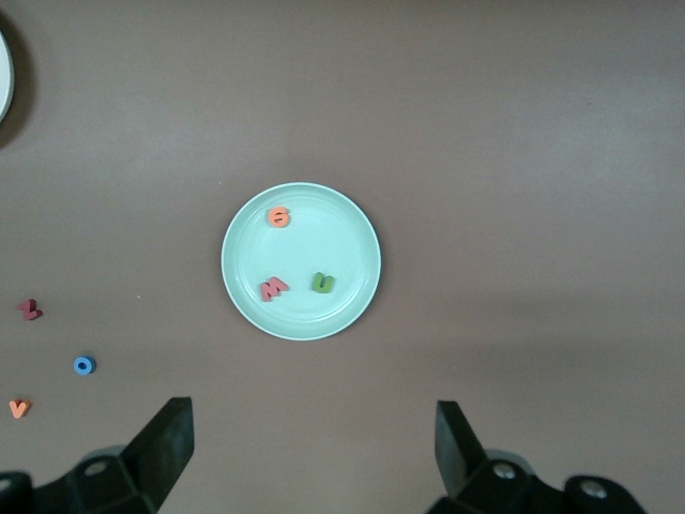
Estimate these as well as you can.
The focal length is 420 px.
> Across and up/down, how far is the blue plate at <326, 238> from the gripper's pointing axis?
Shift 0.9 cm left and 4.3 cm up.
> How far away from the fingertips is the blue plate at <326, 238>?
It's 37.3 cm.
